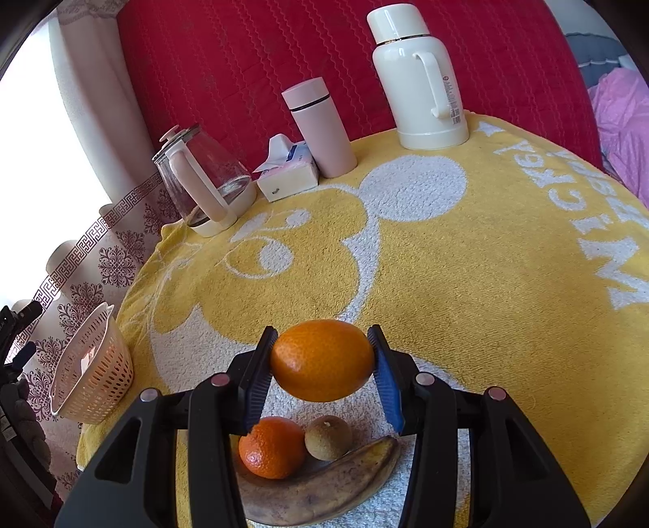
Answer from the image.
The image puts the red backing at x=243, y=61 at a depth of 572 mm.
In camera coordinates, the pink flask at x=321, y=126 has a depth of 321 mm.
From where the picture was taken, the white thermos at x=422, y=77 is about 249 mm away.
Between the tissue pack at x=286, y=171 and the brown kiwi at x=329, y=437, the lens is nearest to the brown kiwi.
From the camera's viewpoint, the closer of the yellow towel at x=467, y=284 and the mandarin at x=271, y=447 is the mandarin.
Point x=204, y=199 and point x=445, y=197 differ in depth, and the closer of them is point x=445, y=197.
Of point x=353, y=161 and point x=247, y=290, the lower depth value goes to point x=247, y=290.
